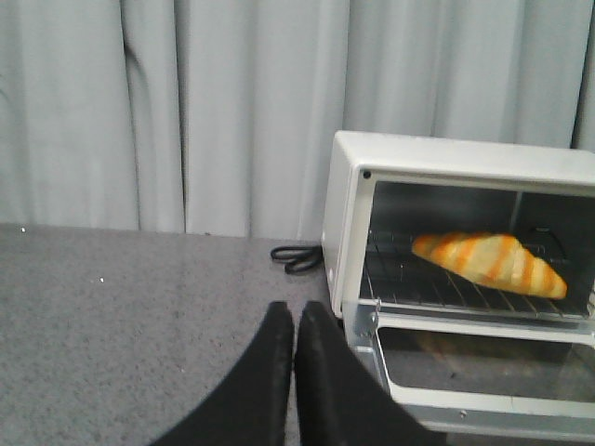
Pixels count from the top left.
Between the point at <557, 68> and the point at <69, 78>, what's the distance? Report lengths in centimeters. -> 73.4 centimeters
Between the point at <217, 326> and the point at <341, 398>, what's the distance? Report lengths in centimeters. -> 46.3 centimeters
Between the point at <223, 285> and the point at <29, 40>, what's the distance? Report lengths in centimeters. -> 44.5 centimeters
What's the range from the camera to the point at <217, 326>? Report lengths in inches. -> 20.1 inches
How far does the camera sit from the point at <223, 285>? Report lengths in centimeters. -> 59.8 centimeters
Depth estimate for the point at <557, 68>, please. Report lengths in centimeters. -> 71.5 centimeters
